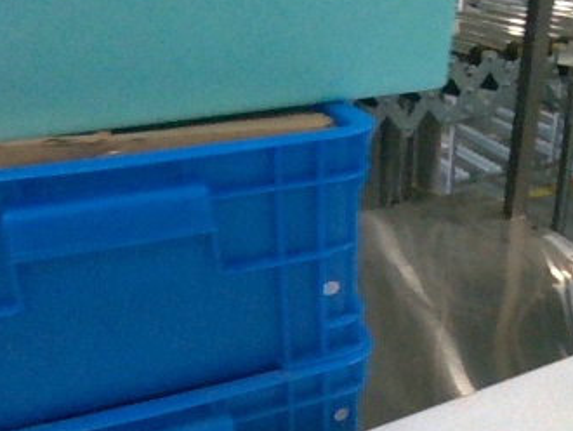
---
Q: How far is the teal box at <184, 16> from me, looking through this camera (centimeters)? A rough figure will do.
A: 47
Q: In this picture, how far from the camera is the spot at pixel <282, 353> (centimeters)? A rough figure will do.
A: 51
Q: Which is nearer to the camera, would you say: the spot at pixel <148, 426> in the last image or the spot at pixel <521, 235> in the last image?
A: spot at pixel <148, 426> in the last image
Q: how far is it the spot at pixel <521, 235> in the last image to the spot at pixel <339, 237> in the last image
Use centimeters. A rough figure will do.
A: 87
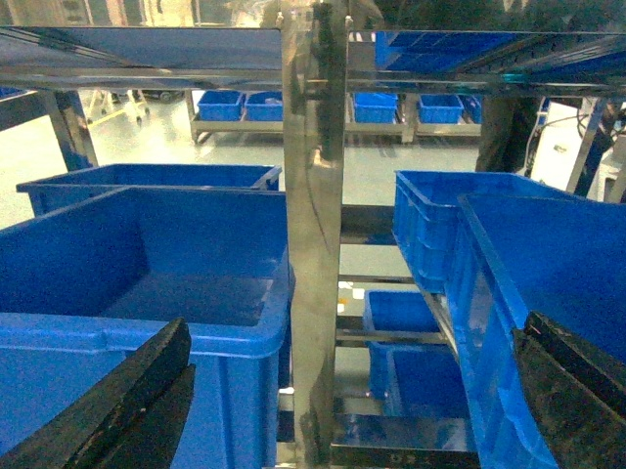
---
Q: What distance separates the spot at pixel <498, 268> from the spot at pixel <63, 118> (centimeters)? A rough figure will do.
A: 110
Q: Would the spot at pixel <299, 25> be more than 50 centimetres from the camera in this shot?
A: nope
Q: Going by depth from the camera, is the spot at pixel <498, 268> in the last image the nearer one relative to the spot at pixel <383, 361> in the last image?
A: yep
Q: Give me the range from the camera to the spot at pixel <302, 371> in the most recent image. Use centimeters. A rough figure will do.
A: 35
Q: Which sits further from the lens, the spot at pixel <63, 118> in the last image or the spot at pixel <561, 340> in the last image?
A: spot at pixel <63, 118> in the last image
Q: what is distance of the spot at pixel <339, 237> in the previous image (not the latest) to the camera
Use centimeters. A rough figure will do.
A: 49
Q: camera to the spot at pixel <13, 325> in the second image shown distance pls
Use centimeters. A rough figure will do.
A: 27
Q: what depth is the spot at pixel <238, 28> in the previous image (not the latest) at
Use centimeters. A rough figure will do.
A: 48
